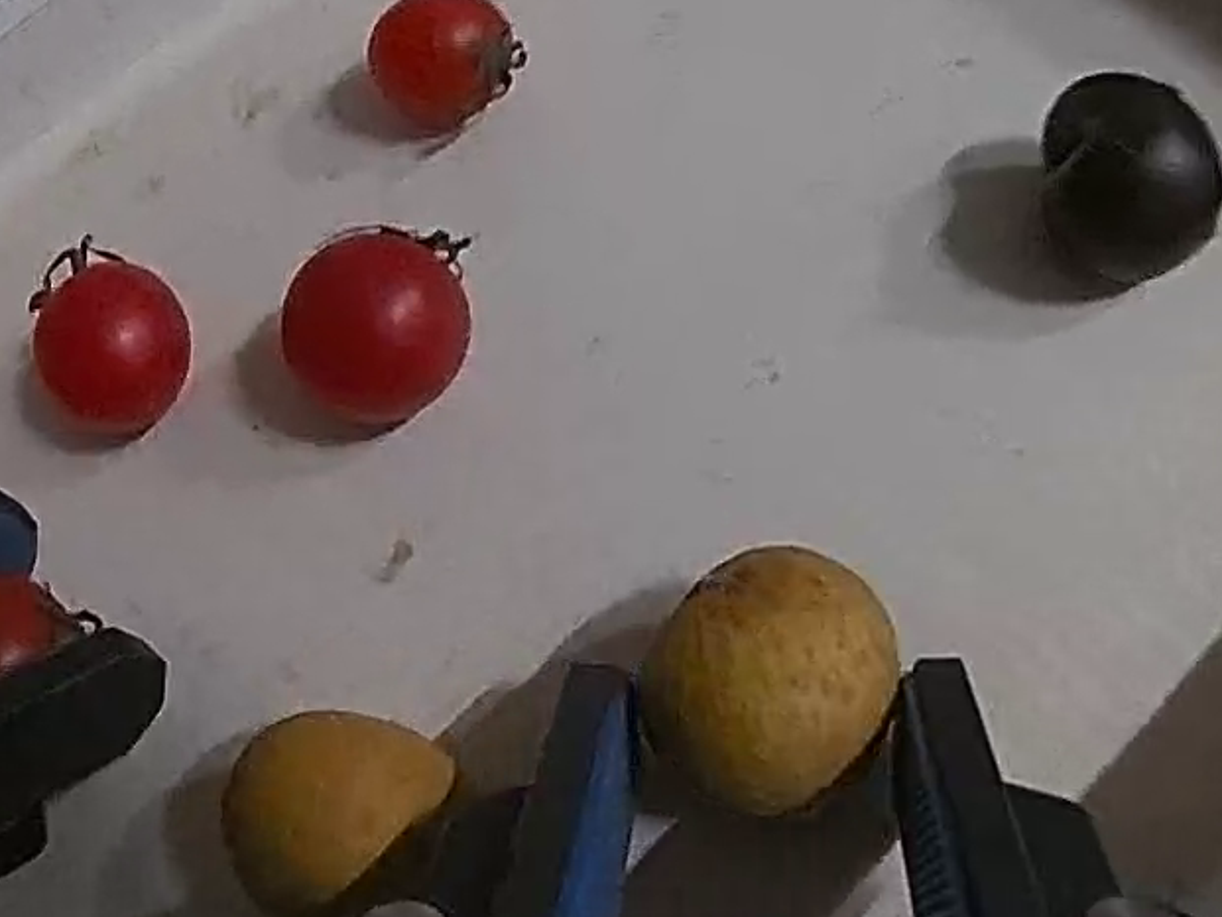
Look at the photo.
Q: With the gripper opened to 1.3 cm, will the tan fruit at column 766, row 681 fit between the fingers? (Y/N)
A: N
